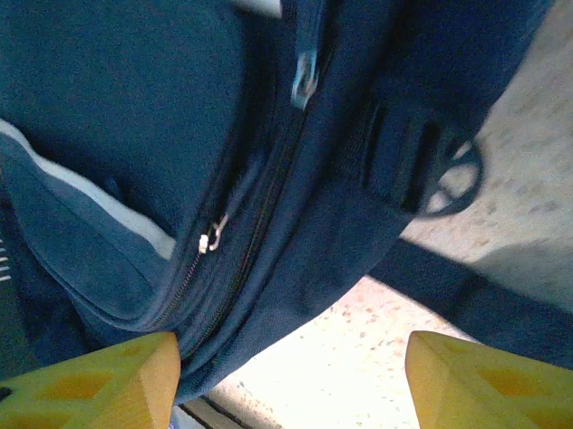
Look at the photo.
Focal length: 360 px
**am i right that pixel (489, 245) is further from camera than pixel (131, 294)
Write 1 for yes and 0 for no.**
0

**I want to know how far pixel (555, 233) is from the camera. A rough figure will do. Tell me briefly.**
From the viewpoint of this photo, pixel (555, 233) is 12 cm away.

**Kindly provide the distance between pixel (489, 245) and pixel (441, 394). A rough figure will do. Tell me briefly.**
The direct distance between pixel (489, 245) and pixel (441, 394) works out to 8 cm.

**Identify the one closer to the camera: pixel (328, 326) or pixel (441, 394). Tell me briefly.**
Of pixel (328, 326) and pixel (441, 394), the one in front from the camera's view is pixel (441, 394).

